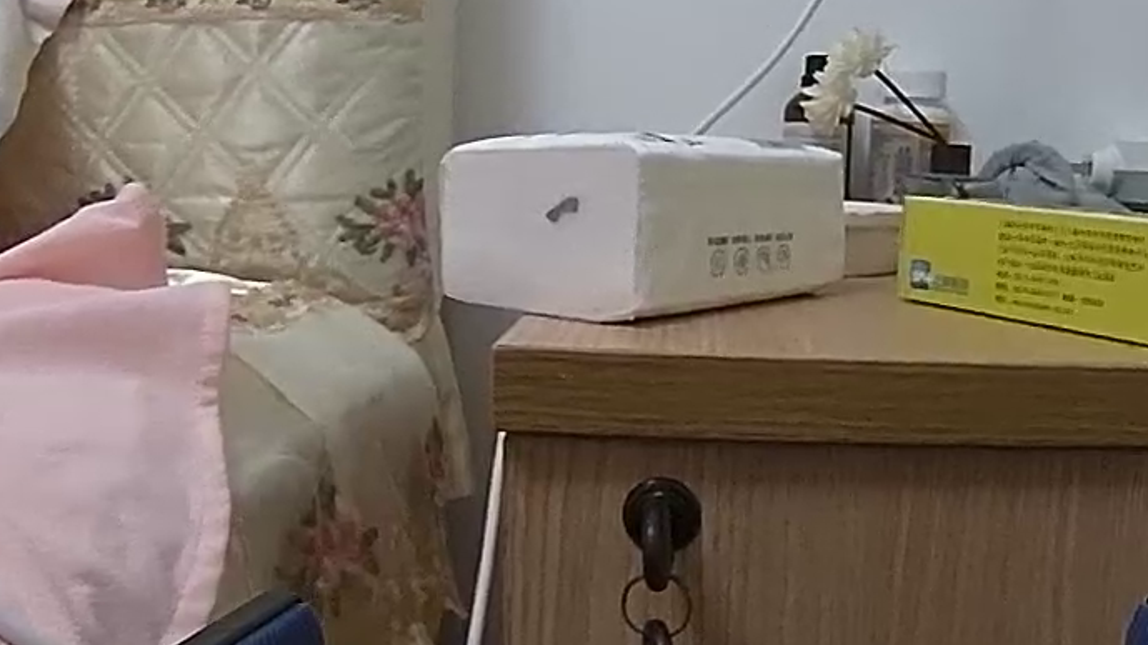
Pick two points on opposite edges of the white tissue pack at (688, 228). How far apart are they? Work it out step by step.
Actual size: about 15.6 cm
Opposite edges: (440, 228), (845, 228)
Size in pixels = 845 - 440 = 405 px
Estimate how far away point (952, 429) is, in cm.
35.2
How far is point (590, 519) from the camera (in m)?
0.361
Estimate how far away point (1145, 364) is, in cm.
35.5
